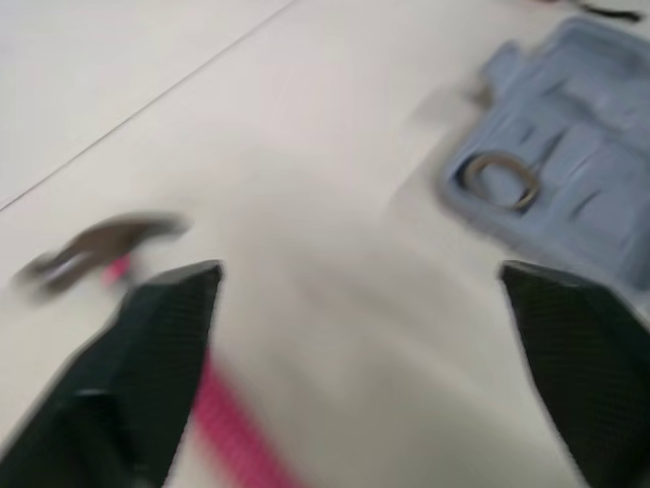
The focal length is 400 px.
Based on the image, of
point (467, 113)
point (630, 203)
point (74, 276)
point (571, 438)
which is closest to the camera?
point (571, 438)

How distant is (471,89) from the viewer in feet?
0.874

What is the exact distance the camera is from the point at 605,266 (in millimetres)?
198

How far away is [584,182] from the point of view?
224mm

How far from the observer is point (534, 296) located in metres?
0.086

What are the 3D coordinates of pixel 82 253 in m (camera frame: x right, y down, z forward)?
(-0.114, 0.005, 0.186)

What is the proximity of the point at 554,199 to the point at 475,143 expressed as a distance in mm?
53

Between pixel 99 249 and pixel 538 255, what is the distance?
213mm

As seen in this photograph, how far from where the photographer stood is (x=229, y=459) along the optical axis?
14.8 centimetres

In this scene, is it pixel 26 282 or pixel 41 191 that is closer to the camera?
pixel 26 282

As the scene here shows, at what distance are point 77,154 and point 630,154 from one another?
33.3 cm

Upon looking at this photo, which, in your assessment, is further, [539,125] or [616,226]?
[539,125]

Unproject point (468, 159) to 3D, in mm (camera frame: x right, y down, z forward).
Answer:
(81, -48, 224)

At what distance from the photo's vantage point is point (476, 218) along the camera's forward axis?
0.205m

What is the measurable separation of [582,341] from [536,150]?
195mm

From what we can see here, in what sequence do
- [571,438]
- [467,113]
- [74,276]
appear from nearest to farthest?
1. [571,438]
2. [74,276]
3. [467,113]

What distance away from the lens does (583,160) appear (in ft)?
0.755

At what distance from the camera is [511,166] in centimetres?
22.3

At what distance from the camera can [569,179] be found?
0.733 ft

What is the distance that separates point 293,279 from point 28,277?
0.416ft

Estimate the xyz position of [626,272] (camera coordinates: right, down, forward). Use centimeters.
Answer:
(15.0, 1.5, 19.6)

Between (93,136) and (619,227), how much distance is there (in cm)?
31.0
